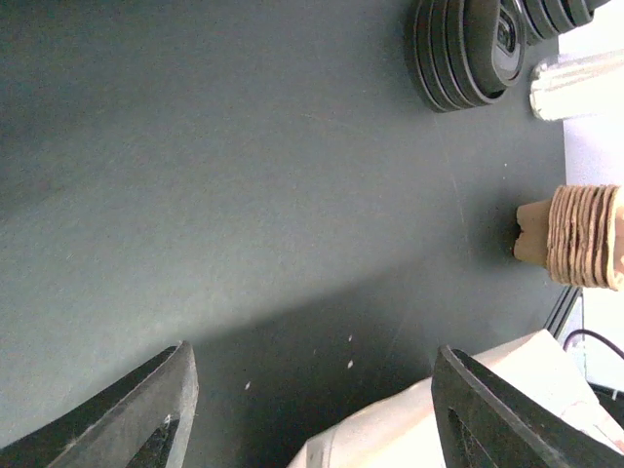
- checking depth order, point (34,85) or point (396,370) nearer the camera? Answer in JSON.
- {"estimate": "point (34,85)"}
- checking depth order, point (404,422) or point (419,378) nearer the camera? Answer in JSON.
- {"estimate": "point (404,422)"}
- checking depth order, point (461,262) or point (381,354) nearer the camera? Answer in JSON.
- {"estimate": "point (381,354)"}
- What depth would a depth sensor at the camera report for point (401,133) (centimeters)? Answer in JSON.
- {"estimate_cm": 27.1}
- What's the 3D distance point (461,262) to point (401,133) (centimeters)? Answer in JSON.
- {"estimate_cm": 14.5}
